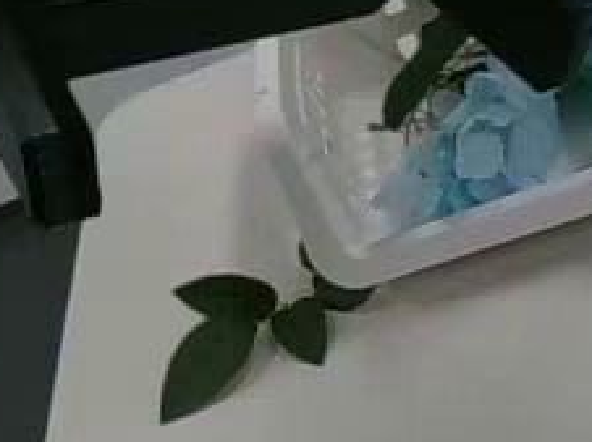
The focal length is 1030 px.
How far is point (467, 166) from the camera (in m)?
0.571
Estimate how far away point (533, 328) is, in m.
0.540
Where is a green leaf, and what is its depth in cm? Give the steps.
Position in the image: (208, 362)
Edges: (161, 408), (244, 325)
Apparent span = sqrt((244 - 161)^2 + (408 - 325)^2) = 117 px
Real span ≈ 6.5 cm
Depth = focal length * real span / apparent span = 1030 * 6.5 / 117 = 57.2 cm
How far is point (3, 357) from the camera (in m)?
2.120
